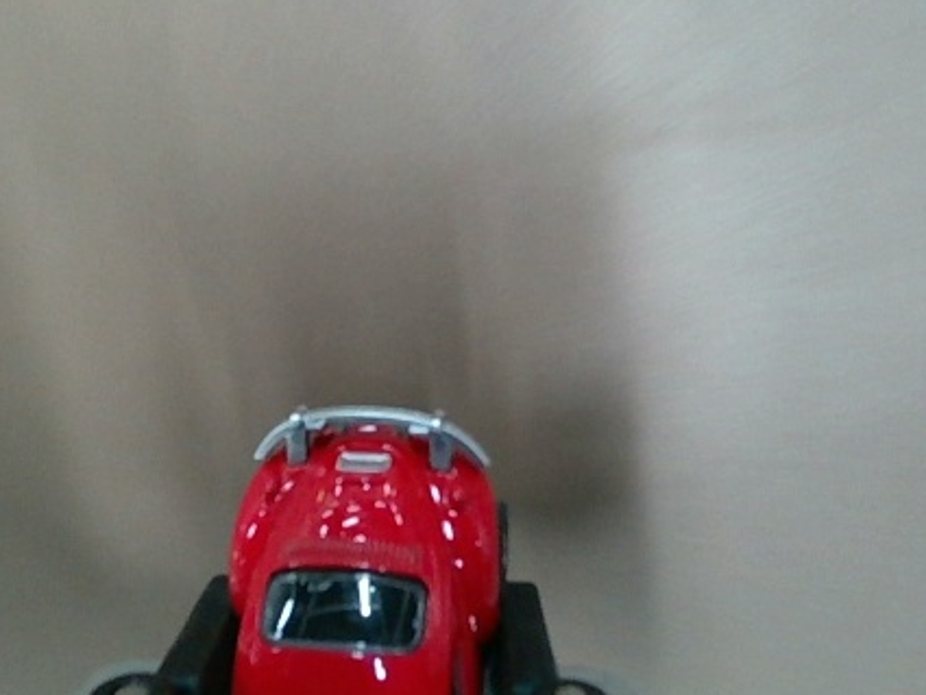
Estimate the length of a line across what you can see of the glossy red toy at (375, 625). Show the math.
Physical size: about 4.0 cm
Edges: (240, 625), (495, 625)
Apparent size = 495 - 240 = 255 px
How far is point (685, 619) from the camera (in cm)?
20.2
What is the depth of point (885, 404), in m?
0.188
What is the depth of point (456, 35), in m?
0.186
